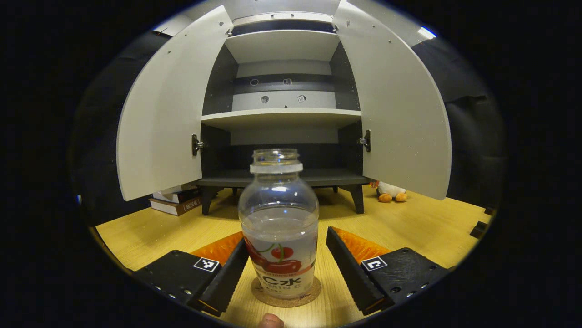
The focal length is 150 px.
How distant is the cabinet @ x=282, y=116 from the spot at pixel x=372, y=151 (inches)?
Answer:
~9.7 in
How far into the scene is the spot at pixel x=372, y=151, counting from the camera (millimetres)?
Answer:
~312 mm
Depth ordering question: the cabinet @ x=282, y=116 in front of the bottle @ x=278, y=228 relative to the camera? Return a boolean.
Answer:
False
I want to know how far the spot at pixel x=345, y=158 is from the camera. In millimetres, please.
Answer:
~506 mm
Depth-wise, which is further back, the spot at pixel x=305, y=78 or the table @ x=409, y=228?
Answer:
The spot at pixel x=305, y=78
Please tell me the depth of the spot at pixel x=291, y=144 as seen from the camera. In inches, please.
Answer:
~23.2 in
